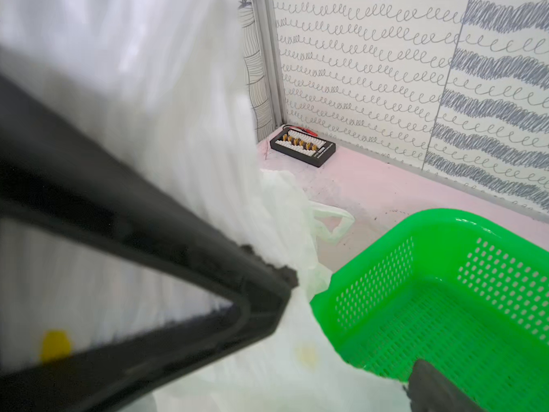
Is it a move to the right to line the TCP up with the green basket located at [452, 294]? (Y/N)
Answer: Y.
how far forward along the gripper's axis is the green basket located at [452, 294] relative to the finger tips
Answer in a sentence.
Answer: The along-axis distance from the fingertips to the green basket located at [452, 294] works out to 22.4 cm.
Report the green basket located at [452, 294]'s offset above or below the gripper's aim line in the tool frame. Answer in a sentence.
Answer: The up/down offset of the green basket located at [452, 294] from the tool axis, in the gripper's frame, is 15.4 cm down.
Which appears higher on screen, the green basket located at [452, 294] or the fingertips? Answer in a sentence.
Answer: The green basket located at [452, 294] is higher in the picture.
